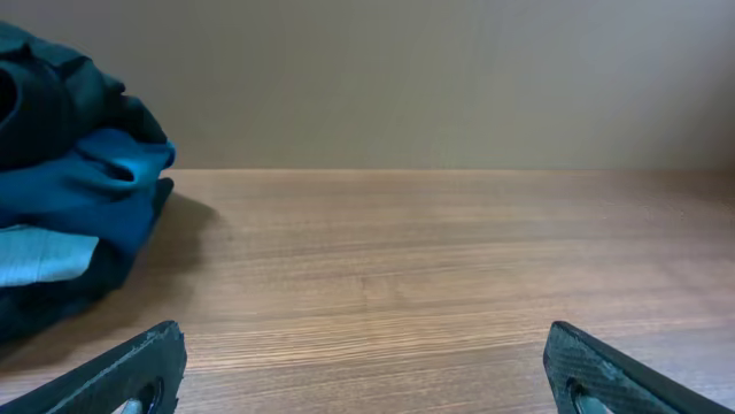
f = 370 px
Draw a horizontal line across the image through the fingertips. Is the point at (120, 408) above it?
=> No.
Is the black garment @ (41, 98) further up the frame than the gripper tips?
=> Yes.
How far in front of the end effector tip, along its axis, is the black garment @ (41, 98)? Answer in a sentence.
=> Counting only the direction the gripper points, the black garment @ (41, 98) is ahead of the jaw tips by 19.8 centimetres.
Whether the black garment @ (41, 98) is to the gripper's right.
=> no
